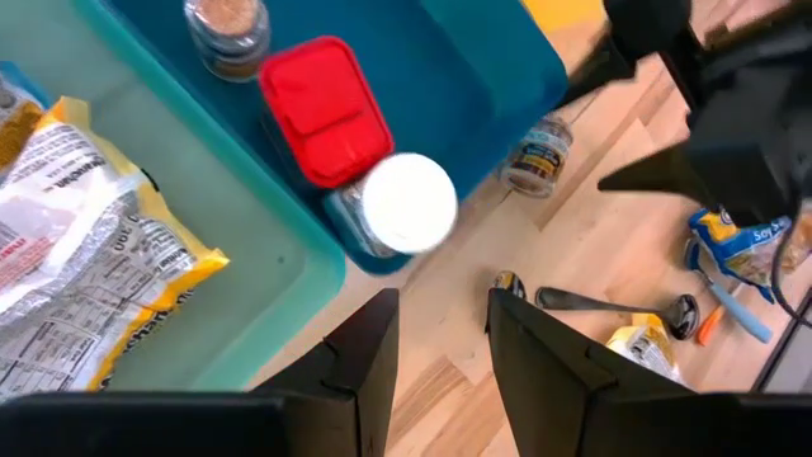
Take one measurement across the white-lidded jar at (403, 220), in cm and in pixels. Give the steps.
Real size ≈ 4.3 cm
Endpoints: (371, 170), (423, 251)
Size in the image = √((423 - 371)² + (251 - 170)²) = 96 px
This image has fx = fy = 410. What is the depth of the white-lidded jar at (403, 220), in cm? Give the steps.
Distance from the camera = focal length · real size / size in the image = 410 · 4.3 / 96 = 18.4 cm
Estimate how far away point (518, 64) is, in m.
0.281
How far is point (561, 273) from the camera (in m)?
0.350
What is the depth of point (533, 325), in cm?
8.1
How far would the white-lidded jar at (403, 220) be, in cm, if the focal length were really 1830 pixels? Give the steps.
Distance from the camera = focal length · real size / size in the image = 1830 · 4.3 / 96 = 82.0 cm
